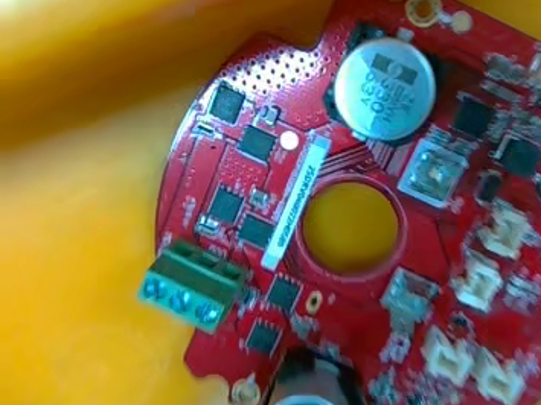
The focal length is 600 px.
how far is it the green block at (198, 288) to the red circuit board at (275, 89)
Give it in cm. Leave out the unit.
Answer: 3.8
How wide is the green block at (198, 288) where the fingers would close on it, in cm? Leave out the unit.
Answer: 1.6
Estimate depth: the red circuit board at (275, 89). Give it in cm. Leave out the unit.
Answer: 10.8
